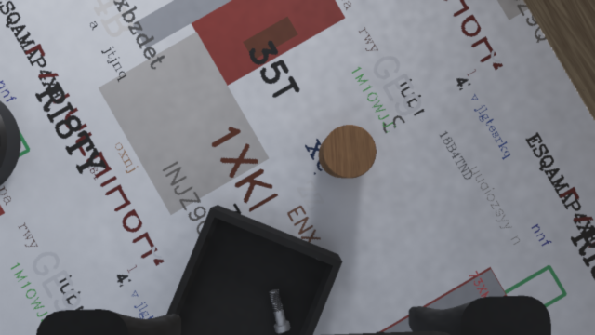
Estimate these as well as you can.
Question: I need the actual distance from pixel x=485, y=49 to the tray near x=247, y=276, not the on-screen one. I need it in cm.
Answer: 27.0cm

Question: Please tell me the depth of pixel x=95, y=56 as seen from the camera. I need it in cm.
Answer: 35.5cm

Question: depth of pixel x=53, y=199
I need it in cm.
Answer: 35.3cm

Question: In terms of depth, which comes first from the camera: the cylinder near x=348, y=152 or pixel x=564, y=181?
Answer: the cylinder near x=348, y=152

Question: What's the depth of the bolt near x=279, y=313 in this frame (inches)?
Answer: 13.3in

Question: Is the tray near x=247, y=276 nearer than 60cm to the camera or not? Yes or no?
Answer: yes

